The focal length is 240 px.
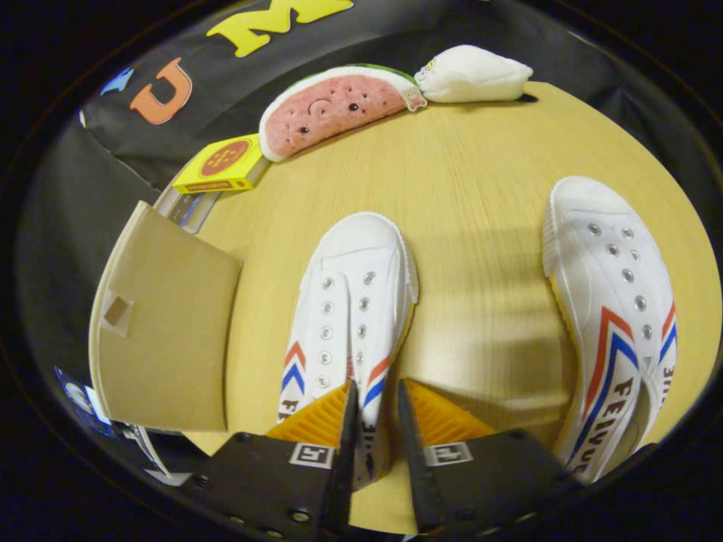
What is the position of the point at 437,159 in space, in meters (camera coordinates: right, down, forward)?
(0.081, -0.144, 0.234)

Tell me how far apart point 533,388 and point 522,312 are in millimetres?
60

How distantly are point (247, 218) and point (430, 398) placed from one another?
0.370m

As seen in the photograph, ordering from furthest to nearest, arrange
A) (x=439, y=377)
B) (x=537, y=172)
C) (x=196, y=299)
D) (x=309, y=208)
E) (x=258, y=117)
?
(x=258, y=117) → (x=309, y=208) → (x=196, y=299) → (x=537, y=172) → (x=439, y=377)

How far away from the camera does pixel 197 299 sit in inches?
9.08

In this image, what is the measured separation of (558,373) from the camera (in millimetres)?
100

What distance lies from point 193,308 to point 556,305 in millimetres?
337

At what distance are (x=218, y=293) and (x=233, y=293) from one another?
0.020 m

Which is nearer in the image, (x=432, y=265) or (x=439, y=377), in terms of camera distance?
(x=439, y=377)

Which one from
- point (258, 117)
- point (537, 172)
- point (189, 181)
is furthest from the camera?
point (258, 117)

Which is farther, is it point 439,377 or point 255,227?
point 255,227

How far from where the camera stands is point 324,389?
142 mm

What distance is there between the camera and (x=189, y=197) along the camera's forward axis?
0.476 m

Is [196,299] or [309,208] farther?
[309,208]

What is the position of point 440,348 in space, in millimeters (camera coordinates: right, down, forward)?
(50, 57, 143)

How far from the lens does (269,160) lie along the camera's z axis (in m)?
0.412

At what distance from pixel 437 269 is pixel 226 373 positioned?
255 millimetres

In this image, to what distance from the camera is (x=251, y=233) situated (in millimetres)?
318

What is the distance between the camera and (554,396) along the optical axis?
93 millimetres

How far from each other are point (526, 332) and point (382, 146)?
304 millimetres

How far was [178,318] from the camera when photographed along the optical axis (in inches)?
7.94

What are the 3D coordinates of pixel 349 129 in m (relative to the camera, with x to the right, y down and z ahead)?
(-0.026, -0.274, 0.344)

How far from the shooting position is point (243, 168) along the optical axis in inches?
15.12
